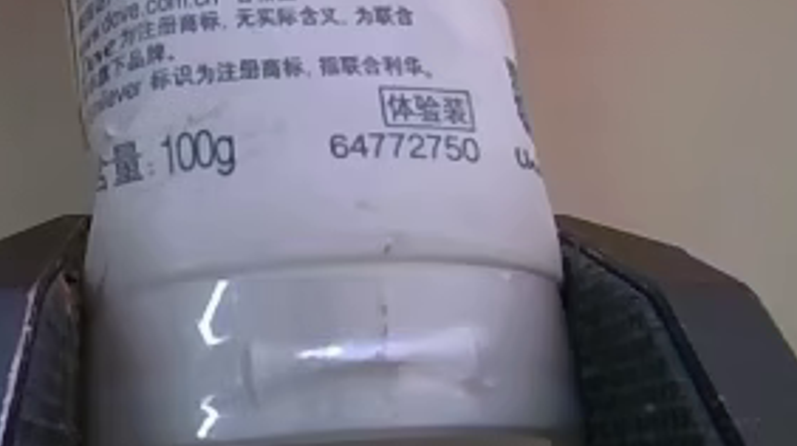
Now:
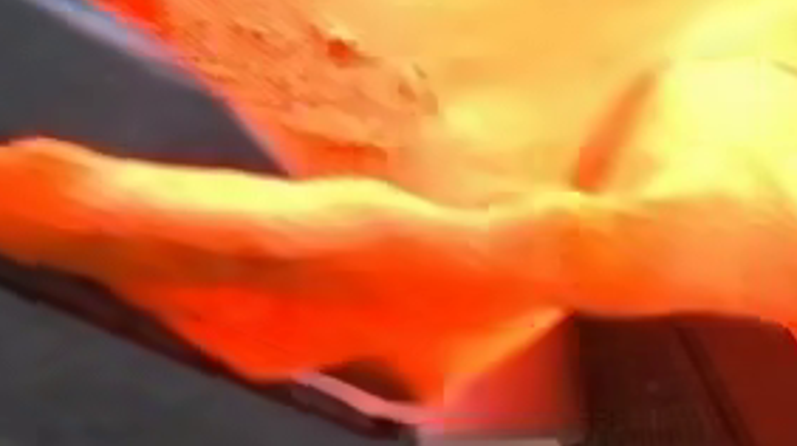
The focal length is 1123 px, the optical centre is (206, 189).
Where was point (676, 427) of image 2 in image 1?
on the gripper
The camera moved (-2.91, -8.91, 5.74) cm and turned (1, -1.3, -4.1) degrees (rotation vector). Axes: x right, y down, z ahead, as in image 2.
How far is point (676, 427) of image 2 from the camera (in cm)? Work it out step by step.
In image 1: it moves with the camera, so can't triangulate
Depth by eye ≈ 6.9 cm
